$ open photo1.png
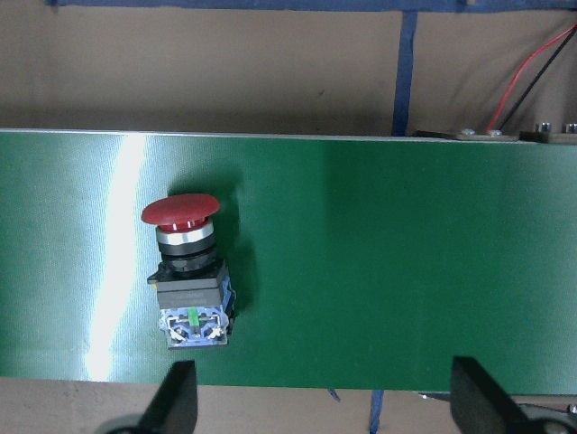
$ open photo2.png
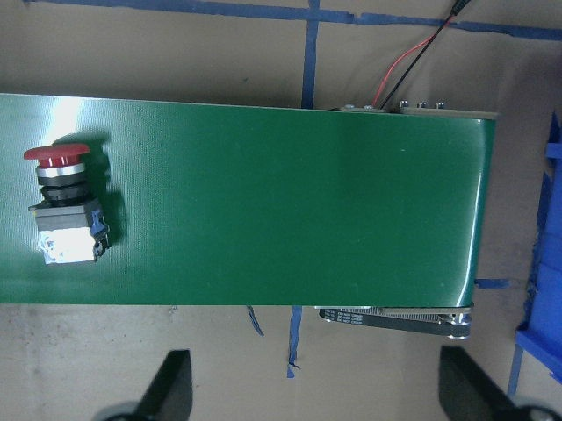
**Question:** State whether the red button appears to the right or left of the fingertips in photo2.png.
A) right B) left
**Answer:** B) left

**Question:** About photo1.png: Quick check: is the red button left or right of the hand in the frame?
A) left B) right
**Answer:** A) left

